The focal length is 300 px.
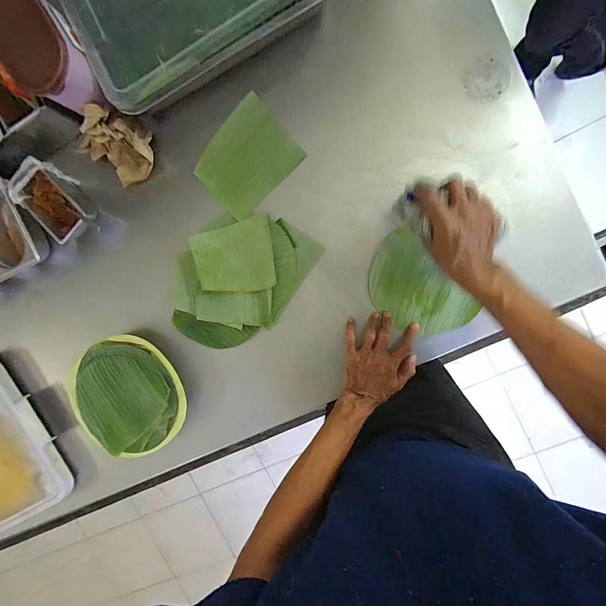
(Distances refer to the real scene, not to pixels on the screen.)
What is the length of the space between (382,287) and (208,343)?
34.9 cm

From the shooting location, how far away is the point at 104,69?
47.7 centimetres

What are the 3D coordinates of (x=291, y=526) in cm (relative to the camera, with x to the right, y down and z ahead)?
(-1.4, 26.4, 35.4)

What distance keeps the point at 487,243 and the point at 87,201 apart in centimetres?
68.0

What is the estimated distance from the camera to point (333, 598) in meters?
0.320

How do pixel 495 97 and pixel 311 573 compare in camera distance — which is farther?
pixel 495 97

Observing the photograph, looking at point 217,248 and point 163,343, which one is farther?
point 163,343

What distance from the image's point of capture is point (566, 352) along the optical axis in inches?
12.29

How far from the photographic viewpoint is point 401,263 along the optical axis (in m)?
0.510

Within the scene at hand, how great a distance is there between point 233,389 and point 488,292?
1.779 feet

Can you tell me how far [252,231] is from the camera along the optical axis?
20.91 inches

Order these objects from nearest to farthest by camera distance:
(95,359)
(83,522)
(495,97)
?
(495,97) → (95,359) → (83,522)

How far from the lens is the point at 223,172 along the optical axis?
0.532 m

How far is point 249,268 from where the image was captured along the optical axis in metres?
0.538

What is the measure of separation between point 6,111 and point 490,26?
80.7 cm

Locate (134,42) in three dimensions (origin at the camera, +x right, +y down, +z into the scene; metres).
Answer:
(-0.272, -0.420, 0.482)

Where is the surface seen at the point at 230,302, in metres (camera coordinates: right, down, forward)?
(-0.135, -0.001, 0.558)

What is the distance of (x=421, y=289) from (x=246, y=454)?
152.8cm

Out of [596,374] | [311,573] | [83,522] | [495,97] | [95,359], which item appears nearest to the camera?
[596,374]

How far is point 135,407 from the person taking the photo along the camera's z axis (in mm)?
596

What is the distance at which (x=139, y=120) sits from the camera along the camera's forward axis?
1.685ft

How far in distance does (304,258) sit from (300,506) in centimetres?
36.8

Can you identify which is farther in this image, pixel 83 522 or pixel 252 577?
pixel 83 522
